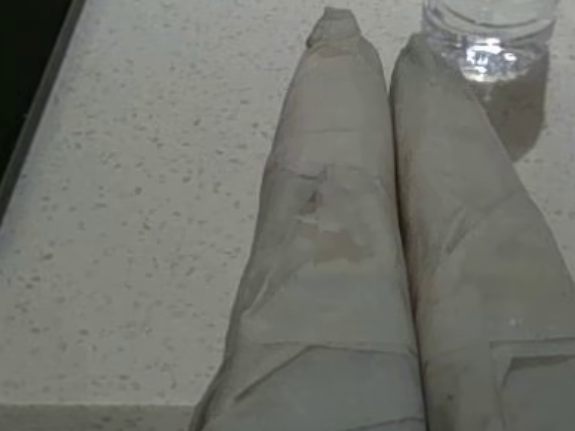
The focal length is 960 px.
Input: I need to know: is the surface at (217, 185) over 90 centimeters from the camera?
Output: no
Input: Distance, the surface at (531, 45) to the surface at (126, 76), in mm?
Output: about 191 millimeters
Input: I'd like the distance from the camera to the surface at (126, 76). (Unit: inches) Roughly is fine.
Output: about 18 inches
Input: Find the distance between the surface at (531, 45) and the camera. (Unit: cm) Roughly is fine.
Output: about 43 centimeters
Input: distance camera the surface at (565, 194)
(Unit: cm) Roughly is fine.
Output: about 40 centimeters
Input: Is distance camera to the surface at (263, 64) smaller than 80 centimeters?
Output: yes
